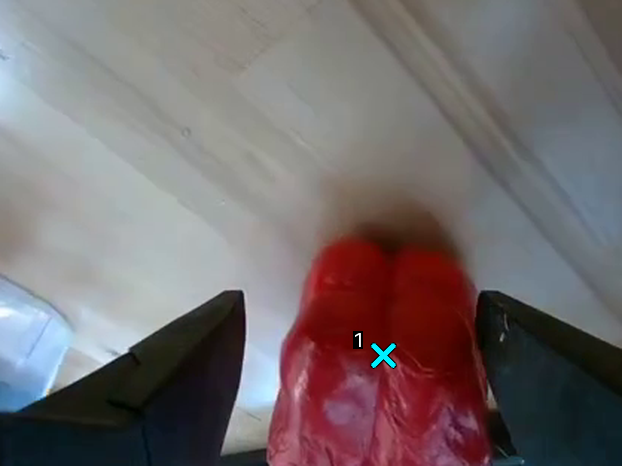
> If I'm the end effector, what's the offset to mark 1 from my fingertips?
0.3 cm to the right, then 0.8 cm down, then 0.3 cm back
